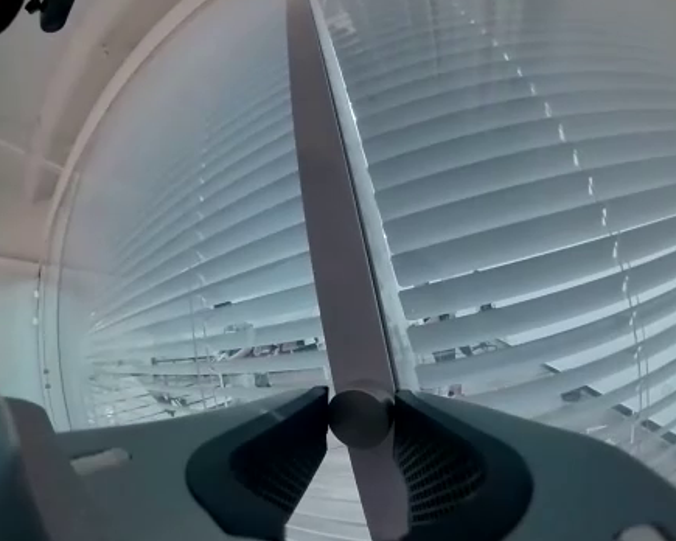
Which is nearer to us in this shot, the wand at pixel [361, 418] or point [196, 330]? It's the wand at pixel [361, 418].
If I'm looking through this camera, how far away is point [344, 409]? 9.5 cm from the camera.
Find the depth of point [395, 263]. The camera is 14.5 cm from point [395, 263].
